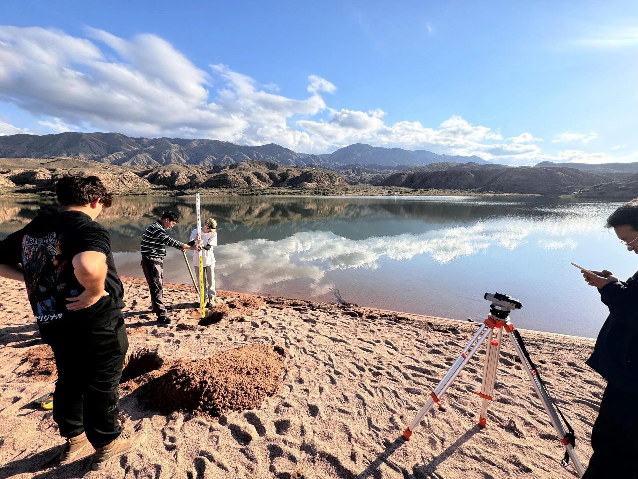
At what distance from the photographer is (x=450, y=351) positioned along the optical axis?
193 inches

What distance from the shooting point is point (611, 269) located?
12.3 meters

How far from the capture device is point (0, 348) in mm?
4457

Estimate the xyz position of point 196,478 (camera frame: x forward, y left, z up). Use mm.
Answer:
(2441, 1064, -2068)

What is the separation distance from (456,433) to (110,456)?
134 inches

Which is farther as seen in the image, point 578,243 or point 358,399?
point 578,243

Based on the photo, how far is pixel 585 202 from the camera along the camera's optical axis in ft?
179

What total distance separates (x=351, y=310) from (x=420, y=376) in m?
2.98

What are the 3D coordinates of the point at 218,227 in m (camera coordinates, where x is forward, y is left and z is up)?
(21.94, 7.82, 0.95)

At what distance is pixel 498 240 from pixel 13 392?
67.0 feet

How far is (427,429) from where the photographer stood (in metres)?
3.11

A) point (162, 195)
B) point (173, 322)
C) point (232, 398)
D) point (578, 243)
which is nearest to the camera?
point (232, 398)

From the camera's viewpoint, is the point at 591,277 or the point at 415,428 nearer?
the point at 591,277

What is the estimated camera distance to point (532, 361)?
4922mm

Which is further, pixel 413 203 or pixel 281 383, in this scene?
pixel 413 203

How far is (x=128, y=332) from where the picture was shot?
527cm

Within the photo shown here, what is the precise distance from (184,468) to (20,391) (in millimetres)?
2596

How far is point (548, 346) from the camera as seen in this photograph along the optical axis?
5395mm

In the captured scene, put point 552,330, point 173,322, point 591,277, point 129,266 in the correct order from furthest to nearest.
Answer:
point 129,266 > point 552,330 > point 173,322 > point 591,277

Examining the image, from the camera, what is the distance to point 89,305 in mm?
2096

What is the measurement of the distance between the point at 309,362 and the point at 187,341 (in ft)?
7.27

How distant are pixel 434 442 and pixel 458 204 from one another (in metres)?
51.5

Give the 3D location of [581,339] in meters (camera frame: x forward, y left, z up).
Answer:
(5.94, -5.52, -2.11)
